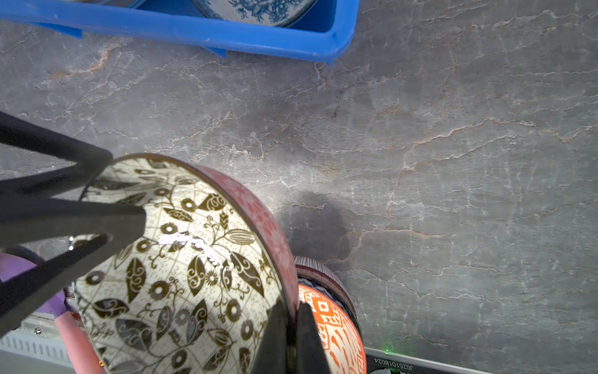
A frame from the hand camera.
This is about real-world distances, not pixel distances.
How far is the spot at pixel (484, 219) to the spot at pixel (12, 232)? 32.5 cm
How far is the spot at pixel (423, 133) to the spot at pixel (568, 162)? 12.9 cm
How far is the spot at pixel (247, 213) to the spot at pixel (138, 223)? 6.3 cm
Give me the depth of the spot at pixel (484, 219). 25.5 cm
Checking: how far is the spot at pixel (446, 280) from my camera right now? 27.5 cm
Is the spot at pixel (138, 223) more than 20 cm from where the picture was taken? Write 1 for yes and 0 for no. 0
